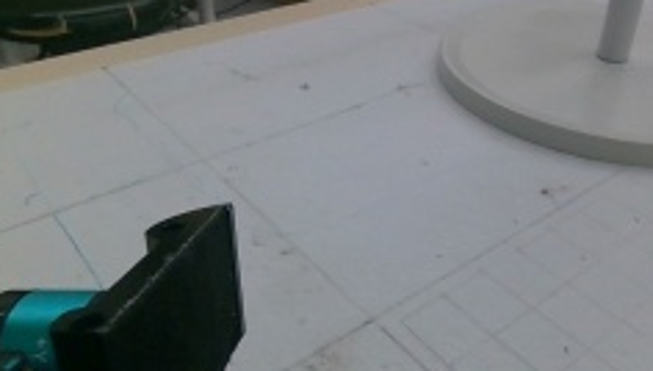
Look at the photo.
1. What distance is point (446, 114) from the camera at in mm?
329mm
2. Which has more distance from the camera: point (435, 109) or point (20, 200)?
point (435, 109)
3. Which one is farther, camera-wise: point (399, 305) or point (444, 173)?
point (444, 173)
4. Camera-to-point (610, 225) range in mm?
238mm
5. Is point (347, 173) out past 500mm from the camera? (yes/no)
no
